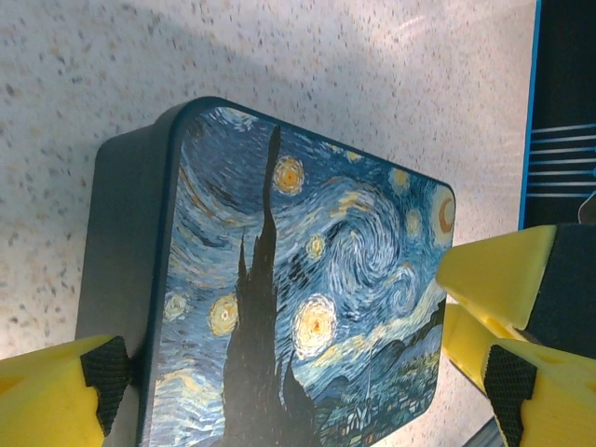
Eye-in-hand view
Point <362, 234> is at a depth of 14.7 centimetres.
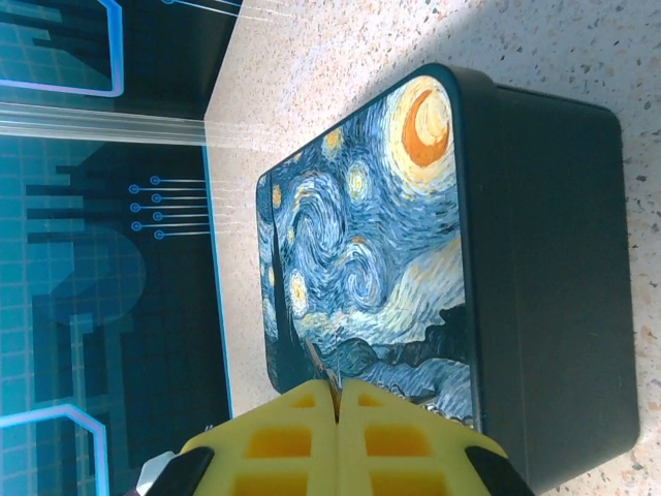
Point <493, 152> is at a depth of 10.0 centimetres.
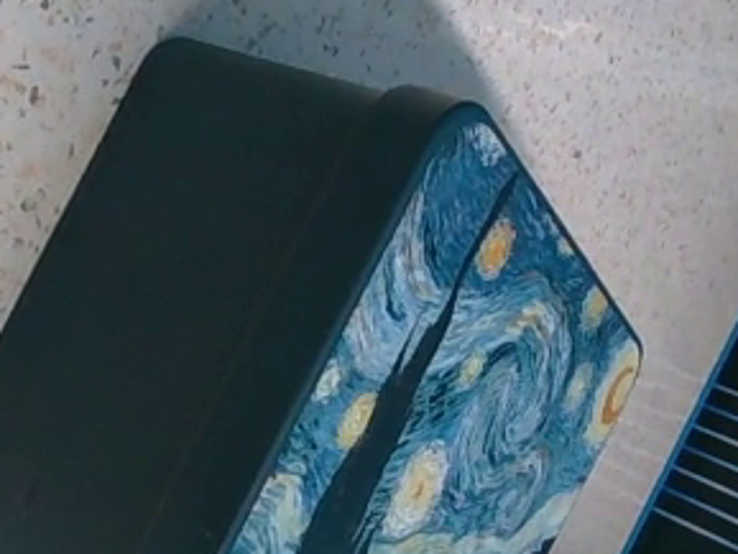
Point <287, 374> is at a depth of 16.7 centimetres.
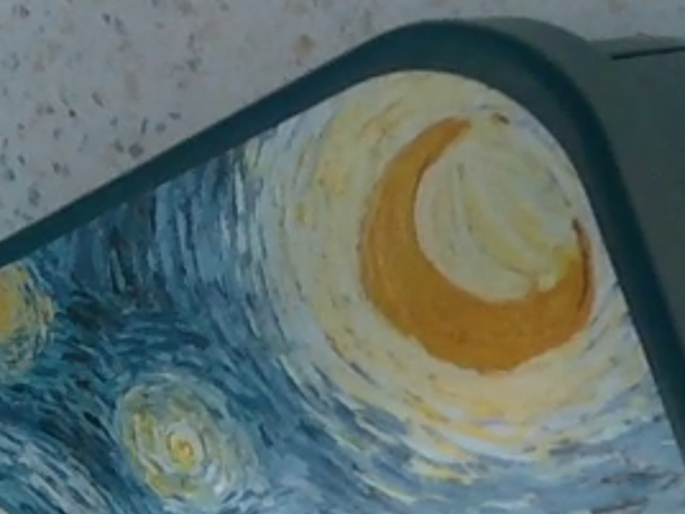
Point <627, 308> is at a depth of 7.5 centimetres.
